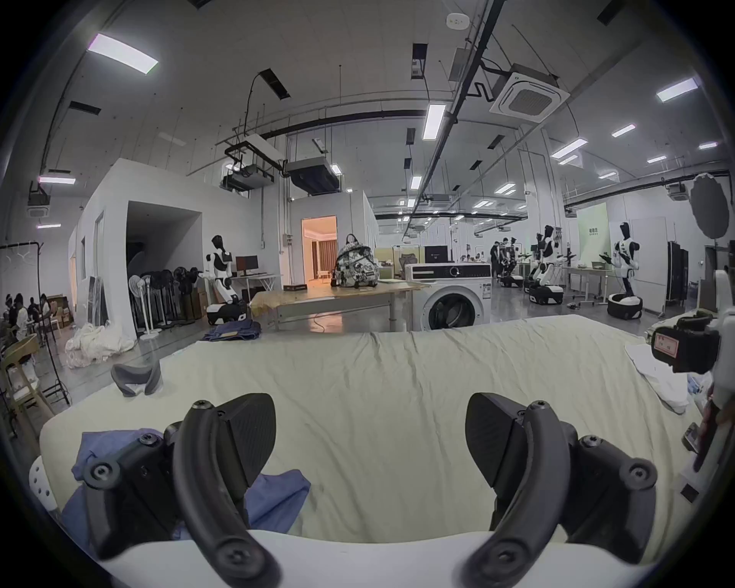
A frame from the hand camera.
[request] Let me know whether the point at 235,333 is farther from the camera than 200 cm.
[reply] No
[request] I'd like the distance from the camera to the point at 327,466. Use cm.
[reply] 27.5 cm
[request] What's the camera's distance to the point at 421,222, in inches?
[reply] 302.0 in
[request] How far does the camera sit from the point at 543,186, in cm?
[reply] 463.1 cm
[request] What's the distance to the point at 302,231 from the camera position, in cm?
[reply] 642.3 cm
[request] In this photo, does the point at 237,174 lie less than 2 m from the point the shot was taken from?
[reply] No
